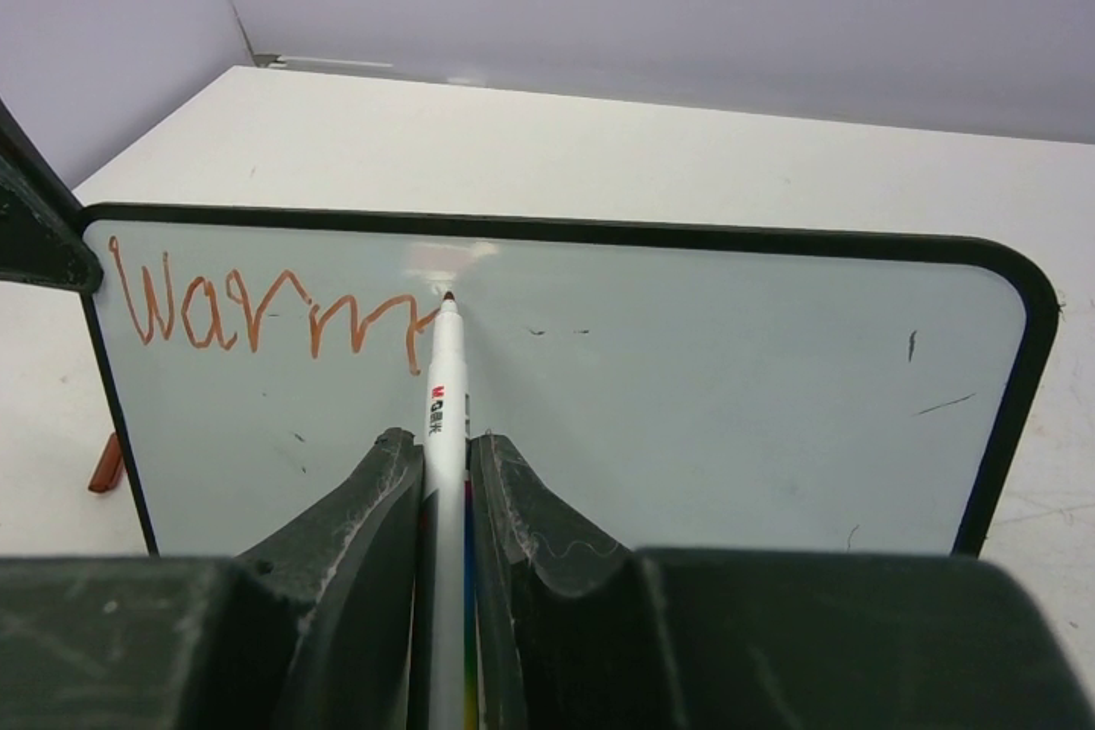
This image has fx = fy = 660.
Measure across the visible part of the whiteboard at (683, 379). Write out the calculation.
True size ≈ 30.0 cm
Edge pixels: (105, 379), (1036, 379)
Size in pixels = 1036 - 105 = 931 px
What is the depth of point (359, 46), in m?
0.77
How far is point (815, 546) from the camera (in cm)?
18.8
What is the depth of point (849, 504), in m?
0.18
